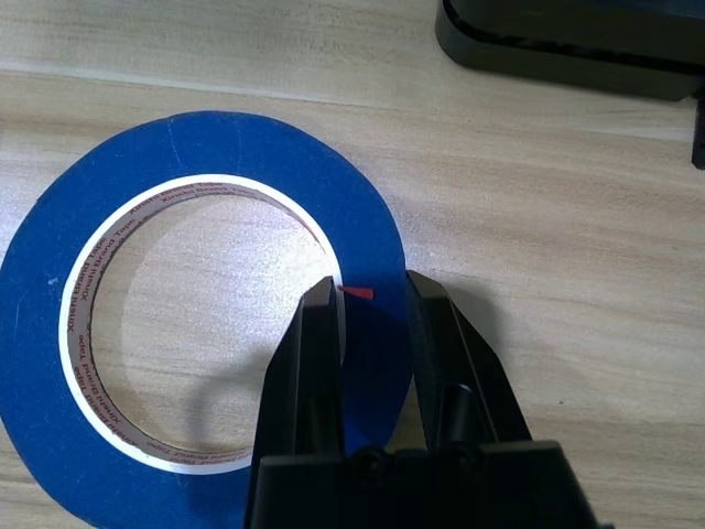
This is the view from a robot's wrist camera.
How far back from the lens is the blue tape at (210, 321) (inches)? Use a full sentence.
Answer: Relative to the camera, the blue tape at (210, 321) sits at a depth of 6.0 inches.
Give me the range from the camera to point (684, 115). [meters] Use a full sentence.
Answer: The camera sees point (684, 115) at a depth of 0.171 meters.
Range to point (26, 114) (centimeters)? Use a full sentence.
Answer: Point (26, 114) is at a depth of 16.3 centimeters.
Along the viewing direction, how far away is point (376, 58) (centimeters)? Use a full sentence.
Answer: The distance from the camera to point (376, 58) is 17.0 centimeters.
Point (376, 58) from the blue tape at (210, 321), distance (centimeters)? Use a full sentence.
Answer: A string stretched from point (376, 58) to the blue tape at (210, 321) would measure 11.9 centimeters.
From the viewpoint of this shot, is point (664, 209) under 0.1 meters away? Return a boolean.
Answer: false
